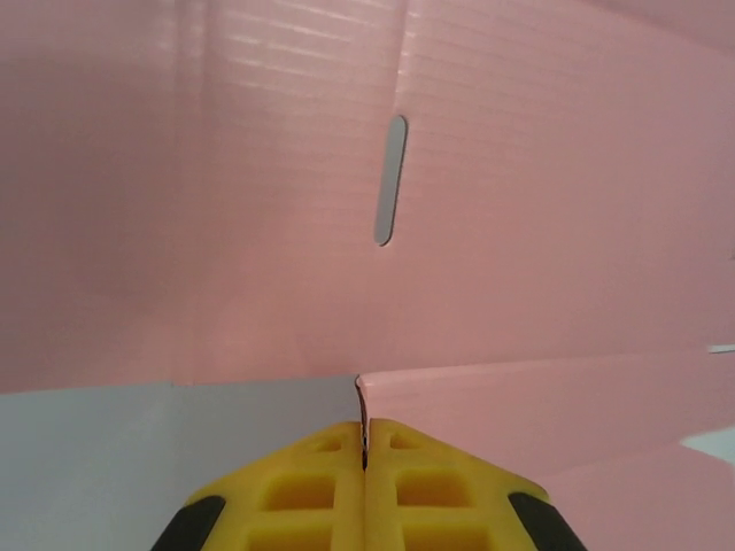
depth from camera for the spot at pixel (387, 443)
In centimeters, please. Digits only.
7.9
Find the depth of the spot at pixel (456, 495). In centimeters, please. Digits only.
7.1
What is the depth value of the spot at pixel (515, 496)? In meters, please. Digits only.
0.062
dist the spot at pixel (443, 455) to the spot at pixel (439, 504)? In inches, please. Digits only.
0.3
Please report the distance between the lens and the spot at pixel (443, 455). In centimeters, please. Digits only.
7.4
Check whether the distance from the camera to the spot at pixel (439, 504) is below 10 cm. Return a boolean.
true
